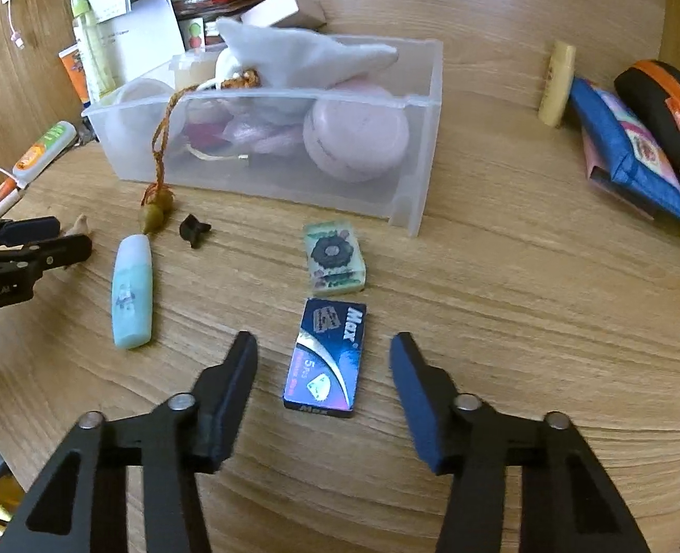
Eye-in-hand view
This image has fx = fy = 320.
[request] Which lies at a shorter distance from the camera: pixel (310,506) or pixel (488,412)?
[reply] Pixel (488,412)
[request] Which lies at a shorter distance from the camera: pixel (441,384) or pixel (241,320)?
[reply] Pixel (441,384)
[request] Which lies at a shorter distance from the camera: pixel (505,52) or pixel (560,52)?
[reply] Pixel (560,52)
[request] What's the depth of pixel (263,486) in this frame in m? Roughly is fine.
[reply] About 0.10m
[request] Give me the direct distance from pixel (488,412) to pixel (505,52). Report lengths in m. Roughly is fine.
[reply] About 0.38m
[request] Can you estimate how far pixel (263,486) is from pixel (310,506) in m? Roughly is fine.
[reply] About 0.02m
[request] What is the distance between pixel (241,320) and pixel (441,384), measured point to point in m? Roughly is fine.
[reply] About 0.09m
